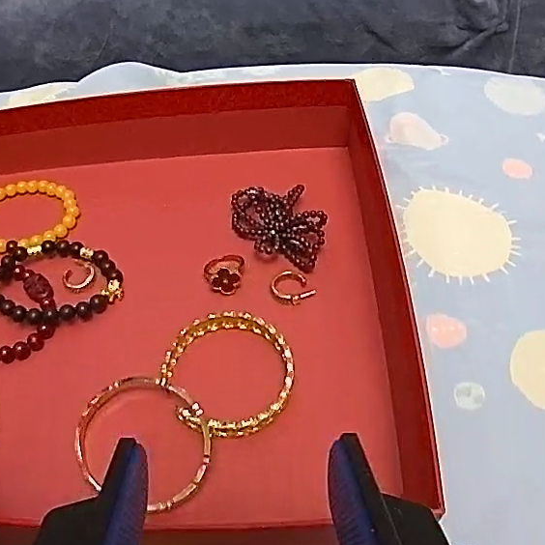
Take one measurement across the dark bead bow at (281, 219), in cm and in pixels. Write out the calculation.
Actual size ≈ 5.4 cm
Edges: (231, 200), (324, 236)
Apparent size = √((324 - 231)² + (236 - 200)²) = 100 px
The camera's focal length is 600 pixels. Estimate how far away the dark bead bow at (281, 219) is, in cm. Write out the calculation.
Distance = focal length · actual size / apparent size = 600 · 5.4 / 100 = 32.4 cm
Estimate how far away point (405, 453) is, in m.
0.214
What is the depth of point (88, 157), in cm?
35.1
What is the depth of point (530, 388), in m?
0.238
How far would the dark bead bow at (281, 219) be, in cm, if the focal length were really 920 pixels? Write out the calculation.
Distance = focal length · actual size / apparent size = 920 · 5.4 / 100 = 49.7 cm
